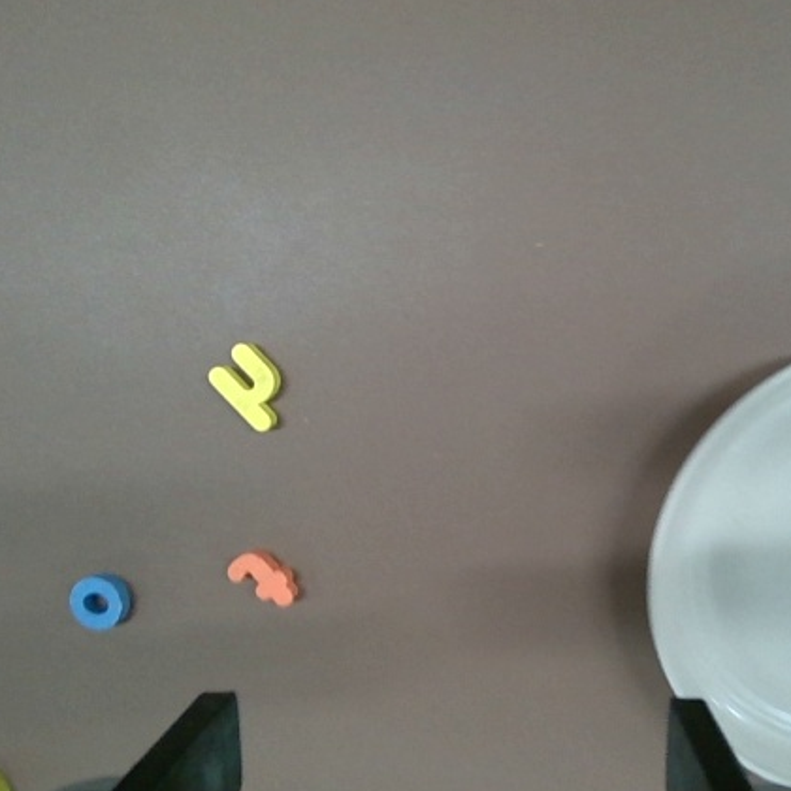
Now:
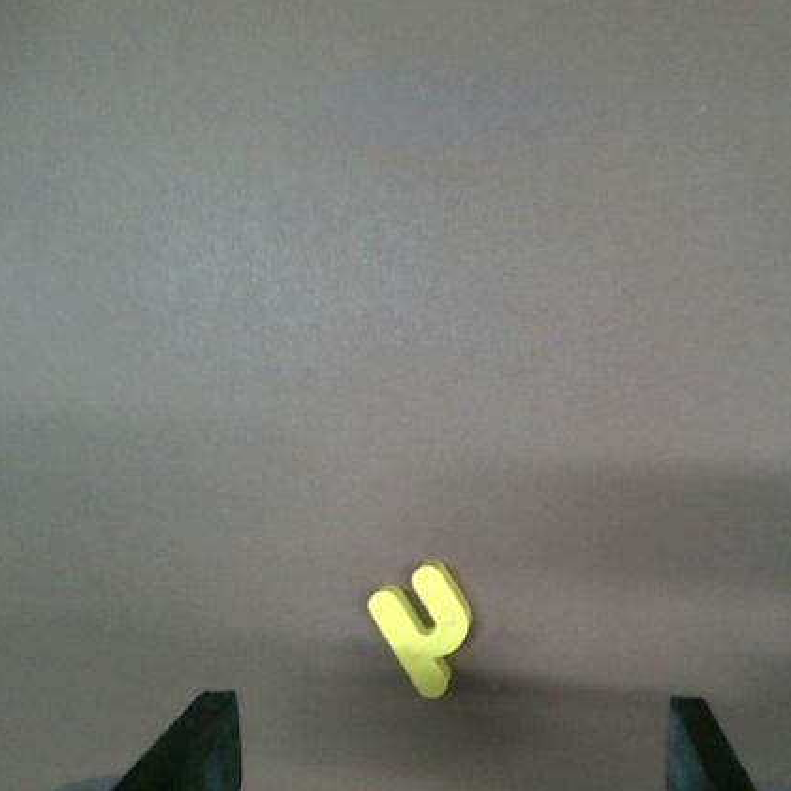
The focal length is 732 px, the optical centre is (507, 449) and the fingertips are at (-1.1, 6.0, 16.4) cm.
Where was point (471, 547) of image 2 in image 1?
[272, 329]
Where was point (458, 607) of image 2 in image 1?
[266, 368]
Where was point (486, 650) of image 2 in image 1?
[296, 396]
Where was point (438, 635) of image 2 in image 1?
[257, 388]
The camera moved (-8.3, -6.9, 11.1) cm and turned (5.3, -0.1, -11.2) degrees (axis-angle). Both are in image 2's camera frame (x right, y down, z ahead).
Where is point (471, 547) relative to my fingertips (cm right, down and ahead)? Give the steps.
Match in image 1: (272, 329)
Lens distortion: small
Corrected for the turn = (272, 329) rotated by (-5.3, 0.1, 11.2) degrees = (297, 355)
Parallax in y = 355 - 547 = -192 px
Pixels from centre = 355 - 449 = -94 px
Depth = (focal length · move down - pixels from centre · move ahead) / parallax = (732 · (-6.9) - (-94) · 11.1) / (-192) = (-5050.8 - (-1043.4)) / (-192) = -4007.4 / (-192) = 20.9 cm
Right of the camera = (x - centre x) · depth / focal length = (471 - 507) · 20.9 / 732 = -1.0 cm
Down from the camera = (y - centre y) · depth / focal length = (547 - 449) · 20.9 / 732 = 2.8 cm
From the fingertips = (right, down, depth) - fingertips = (-1.0, 2.8, 20.9) - (-1.1, 6.0, 16.4) = (0.1, -3.2, 4.5) cm
If I closed now, would that point be between the fingertips? no
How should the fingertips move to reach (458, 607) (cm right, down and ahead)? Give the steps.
Match in image 1: (266, 368)
Lens distortion: small
Corrected for the turn = (266, 368) rotated by (-5.3, 0.1, 11.2) degrees = (283, 391)
Parallax in y = 391 - 607 = -216 px
Pixels from centre = 391 - 449 = -58 px
Depth = (focal length · move down - pixels from centre · move ahead) / parallax = (732 · (-6.9) - (-58) · 11.1) / (-216) = (-5050.8 - (-643.8)) / (-216) = -4407 / (-216) = 20.4 cm
Right of the camera = (x - centre x) · depth / focal length = (458 - 507) · 20.4 / 732 = -1.4 cm
Down from the camera = (y - centre y) · depth / focal length = (607 - 449) · 20.4 / 732 = 4.4 cm
From the fingertips = (right, down, depth) - fingertips = (-1.4, 4.4, 20.4) - (-1.1, 6.0, 16.4) = (-0.3, -1.6, 4.0) cm
If I closed now, would that point be between the fingertips? no
